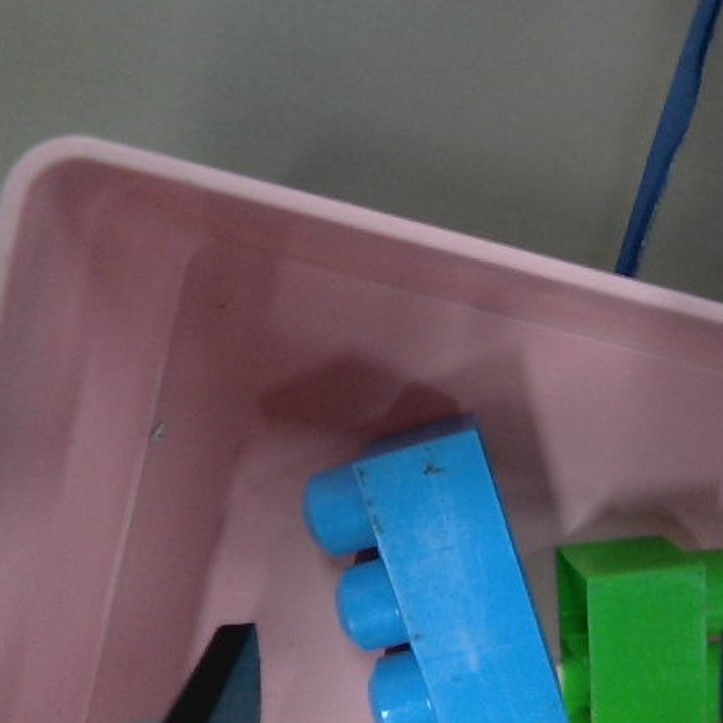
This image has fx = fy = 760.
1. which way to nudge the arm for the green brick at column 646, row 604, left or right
right
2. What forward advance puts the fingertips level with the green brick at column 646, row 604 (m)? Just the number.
0.068
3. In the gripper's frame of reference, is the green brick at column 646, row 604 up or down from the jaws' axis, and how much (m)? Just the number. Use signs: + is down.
0.024
